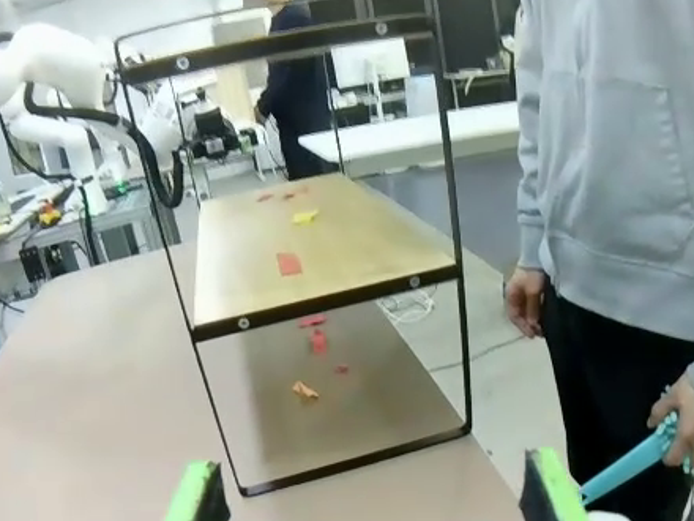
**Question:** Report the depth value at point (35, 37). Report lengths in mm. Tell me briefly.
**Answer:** In camera coordinates, point (35, 37) has a depth of 860 mm.

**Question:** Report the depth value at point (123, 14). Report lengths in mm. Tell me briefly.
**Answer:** In camera coordinates, point (123, 14) has a depth of 4337 mm.

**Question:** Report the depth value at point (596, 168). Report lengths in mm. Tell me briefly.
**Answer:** In camera coordinates, point (596, 168) has a depth of 585 mm.

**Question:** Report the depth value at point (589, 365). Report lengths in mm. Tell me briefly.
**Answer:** In camera coordinates, point (589, 365) has a depth of 734 mm.

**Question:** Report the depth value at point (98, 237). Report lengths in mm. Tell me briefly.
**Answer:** In camera coordinates, point (98, 237) has a depth of 2354 mm.

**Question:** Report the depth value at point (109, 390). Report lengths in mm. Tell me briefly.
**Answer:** In camera coordinates, point (109, 390) has a depth of 647 mm.

